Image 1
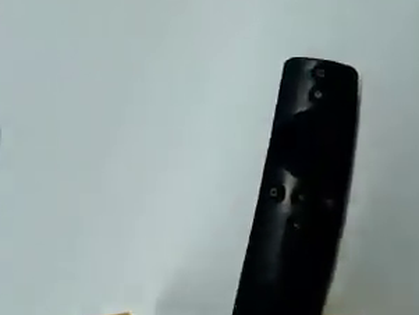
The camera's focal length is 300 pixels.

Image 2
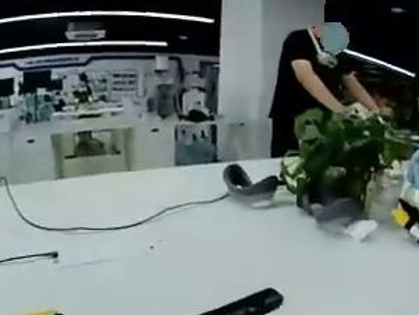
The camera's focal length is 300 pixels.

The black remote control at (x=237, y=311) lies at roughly 382 millimetres from the camera.
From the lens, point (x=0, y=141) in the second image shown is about 2063 millimetres away.
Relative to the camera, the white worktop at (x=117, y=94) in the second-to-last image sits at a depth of 168 millimetres.
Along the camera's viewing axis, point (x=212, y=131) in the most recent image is 3062 millimetres out.
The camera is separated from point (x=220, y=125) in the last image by 3075 millimetres.
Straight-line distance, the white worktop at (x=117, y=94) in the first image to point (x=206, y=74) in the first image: 55 millimetres.
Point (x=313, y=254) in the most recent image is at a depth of 553 millimetres.
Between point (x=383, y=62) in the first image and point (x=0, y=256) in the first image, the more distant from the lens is point (x=0, y=256) in the first image.
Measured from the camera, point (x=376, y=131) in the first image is 127 millimetres away.
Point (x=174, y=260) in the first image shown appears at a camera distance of 137 millimetres.
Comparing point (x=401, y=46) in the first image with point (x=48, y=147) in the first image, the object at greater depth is point (x=48, y=147) in the first image.
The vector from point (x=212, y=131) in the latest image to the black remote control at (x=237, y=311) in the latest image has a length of 2724 millimetres.
